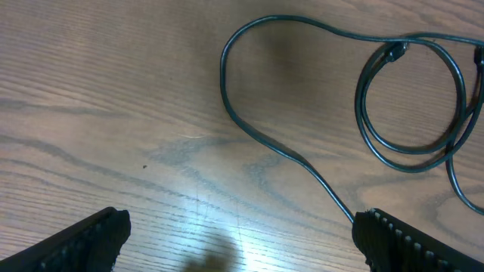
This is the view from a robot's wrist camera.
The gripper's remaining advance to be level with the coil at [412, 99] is 209 mm.
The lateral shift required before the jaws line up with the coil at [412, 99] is 201 mm to the right.
